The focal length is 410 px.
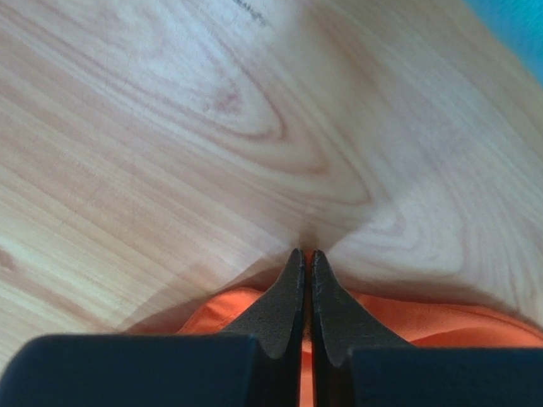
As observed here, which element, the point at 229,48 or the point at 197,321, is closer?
the point at 229,48

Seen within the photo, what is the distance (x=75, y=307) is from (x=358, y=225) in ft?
0.414

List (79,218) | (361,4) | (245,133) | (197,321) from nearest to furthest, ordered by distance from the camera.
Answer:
1. (361,4)
2. (245,133)
3. (79,218)
4. (197,321)

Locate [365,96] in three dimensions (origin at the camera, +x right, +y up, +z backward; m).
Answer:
(0.027, 0.031, -0.116)

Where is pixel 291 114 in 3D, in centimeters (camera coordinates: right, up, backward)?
(0.6, 2.7, -12.2)

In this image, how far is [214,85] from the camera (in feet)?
0.394

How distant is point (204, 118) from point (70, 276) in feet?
0.303

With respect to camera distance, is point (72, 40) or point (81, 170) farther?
point (81, 170)

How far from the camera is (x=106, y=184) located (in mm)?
144

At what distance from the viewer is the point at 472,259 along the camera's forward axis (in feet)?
0.477

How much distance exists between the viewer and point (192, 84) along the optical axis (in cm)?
12.1

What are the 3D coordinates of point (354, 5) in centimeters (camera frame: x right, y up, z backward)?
(2.1, 5.1, -10.3)

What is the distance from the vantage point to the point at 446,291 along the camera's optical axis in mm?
155

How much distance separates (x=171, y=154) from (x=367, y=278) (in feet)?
0.279

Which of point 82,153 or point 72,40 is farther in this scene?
point 82,153

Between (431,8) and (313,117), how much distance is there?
43mm

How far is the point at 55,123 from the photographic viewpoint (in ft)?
0.436

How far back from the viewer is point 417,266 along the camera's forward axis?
0.493 ft

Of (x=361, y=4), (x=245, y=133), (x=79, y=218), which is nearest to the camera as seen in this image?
(x=361, y=4)

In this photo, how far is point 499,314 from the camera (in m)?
0.159

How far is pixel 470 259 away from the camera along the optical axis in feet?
0.478

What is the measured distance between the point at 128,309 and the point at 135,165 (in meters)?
0.072

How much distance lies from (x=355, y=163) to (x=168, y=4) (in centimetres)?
6.9
